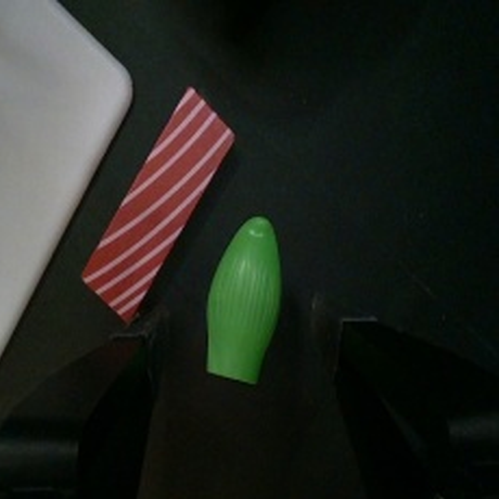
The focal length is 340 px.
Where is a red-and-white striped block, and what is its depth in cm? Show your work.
Position in the image: (163, 202)
Endpoints: (131, 189), (185, 220)
Size in the image = √((185 - 131)² + (220 - 189)²) = 62 px
Physical size ≈ 2.6 cm
Distance = focal length · physical size / size in the image = 340 · 2.6 / 62 = 14.3 cm
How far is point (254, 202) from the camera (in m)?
0.16
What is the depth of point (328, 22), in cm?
15.6
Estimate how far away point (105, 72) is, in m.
0.14
